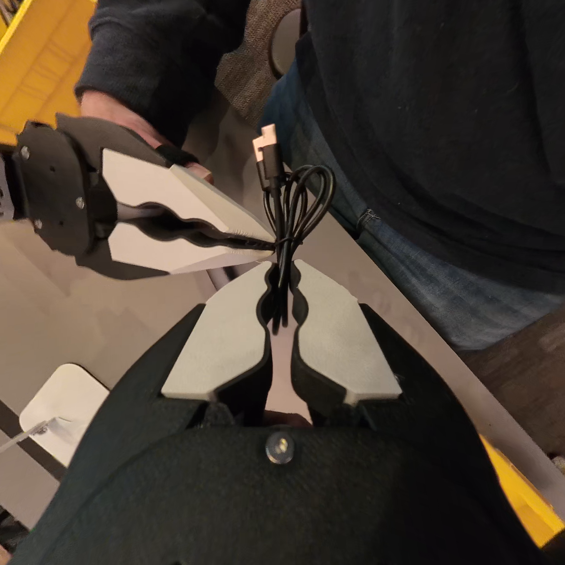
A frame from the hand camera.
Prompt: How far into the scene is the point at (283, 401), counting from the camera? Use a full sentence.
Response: The depth of the point at (283, 401) is 34.0 cm.

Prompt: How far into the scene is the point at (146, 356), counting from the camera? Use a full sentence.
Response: The depth of the point at (146, 356) is 7.3 cm.

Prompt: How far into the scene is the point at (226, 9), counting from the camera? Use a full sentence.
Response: The depth of the point at (226, 9) is 20.4 cm.

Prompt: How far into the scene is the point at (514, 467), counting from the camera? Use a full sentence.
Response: The depth of the point at (514, 467) is 27.8 cm.

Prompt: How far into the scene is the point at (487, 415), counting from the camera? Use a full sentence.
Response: The depth of the point at (487, 415) is 31.7 cm.

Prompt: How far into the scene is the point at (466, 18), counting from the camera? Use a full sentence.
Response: The depth of the point at (466, 18) is 12.2 cm.

